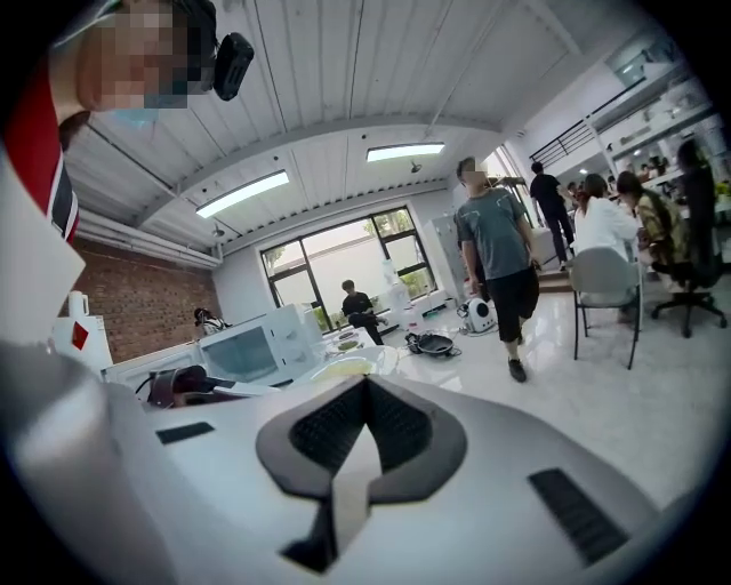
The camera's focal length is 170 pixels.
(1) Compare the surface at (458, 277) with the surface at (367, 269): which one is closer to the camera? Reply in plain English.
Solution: The surface at (458, 277) is in front.
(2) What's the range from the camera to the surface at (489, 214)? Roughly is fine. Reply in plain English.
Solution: 0.9 m or so.
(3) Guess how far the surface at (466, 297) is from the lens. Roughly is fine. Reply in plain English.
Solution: 2.8 m.
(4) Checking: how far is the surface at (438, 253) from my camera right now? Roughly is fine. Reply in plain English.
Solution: Close to 3.1 m.
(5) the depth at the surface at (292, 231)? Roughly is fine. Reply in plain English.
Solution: Around 3.1 m.
